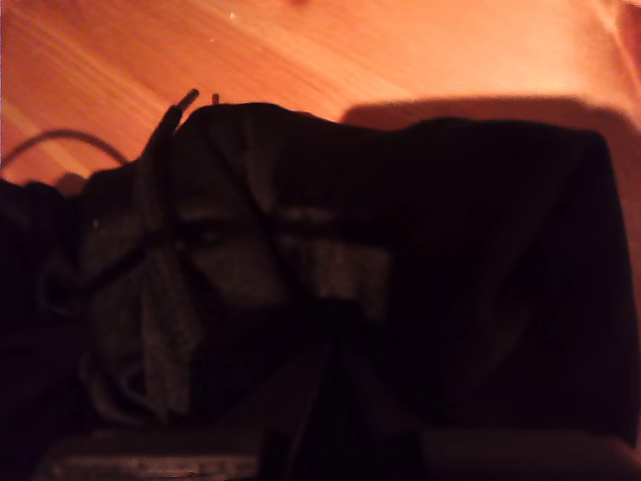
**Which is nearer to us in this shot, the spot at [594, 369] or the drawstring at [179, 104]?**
Going with the spot at [594, 369].

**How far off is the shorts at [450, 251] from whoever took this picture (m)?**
About 0.127 meters.

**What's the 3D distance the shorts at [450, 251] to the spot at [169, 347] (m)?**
0.090 meters or so.

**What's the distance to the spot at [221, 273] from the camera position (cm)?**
Estimated at 13.9 centimeters.

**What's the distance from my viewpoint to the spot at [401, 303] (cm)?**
Roughly 12.7 centimeters from the viewpoint.

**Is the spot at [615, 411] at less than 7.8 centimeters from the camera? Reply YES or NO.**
NO

